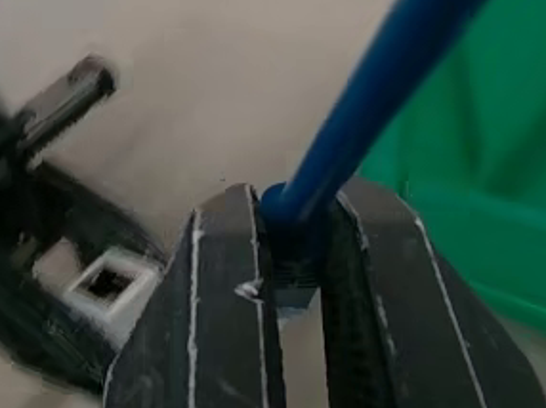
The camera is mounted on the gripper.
The surface at (270, 197) vs the surface at (121, 218), which is nearer the lens? Format: JSON

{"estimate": "surface at (270, 197)"}

dist the surface at (270, 197) to the surface at (174, 193), in cm? Format: JSON

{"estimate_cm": 19.2}

How far off is the surface at (436, 115) from the surface at (401, 214), in cm? Format: JSON

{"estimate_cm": 13.3}

